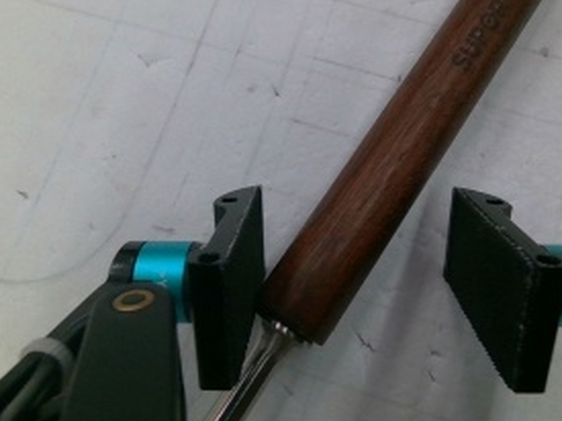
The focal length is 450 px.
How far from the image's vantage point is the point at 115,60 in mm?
130

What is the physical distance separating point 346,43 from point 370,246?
2.46 inches

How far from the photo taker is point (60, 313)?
11.5cm

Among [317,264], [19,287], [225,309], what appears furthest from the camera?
[19,287]

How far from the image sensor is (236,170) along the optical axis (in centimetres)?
11.9

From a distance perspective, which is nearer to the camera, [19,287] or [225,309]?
[225,309]

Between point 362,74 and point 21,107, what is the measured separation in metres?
0.096

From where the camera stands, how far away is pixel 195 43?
5.06 inches

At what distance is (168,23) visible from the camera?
0.131 m

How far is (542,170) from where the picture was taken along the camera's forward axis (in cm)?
11.1

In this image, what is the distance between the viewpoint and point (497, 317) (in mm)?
73

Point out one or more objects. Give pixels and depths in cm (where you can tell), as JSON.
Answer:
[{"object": "thin metal shaft", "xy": [233, 397]}, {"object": "handle", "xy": [413, 133], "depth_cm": 9.8}]

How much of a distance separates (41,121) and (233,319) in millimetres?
90

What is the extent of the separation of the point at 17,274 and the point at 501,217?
0.378ft

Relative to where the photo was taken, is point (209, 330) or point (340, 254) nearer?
point (209, 330)

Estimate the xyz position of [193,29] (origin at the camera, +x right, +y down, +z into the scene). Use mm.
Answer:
(-25, -52, 130)

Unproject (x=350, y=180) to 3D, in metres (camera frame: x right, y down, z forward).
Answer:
(0.015, -0.006, 0.096)

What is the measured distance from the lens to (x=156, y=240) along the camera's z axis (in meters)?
0.117
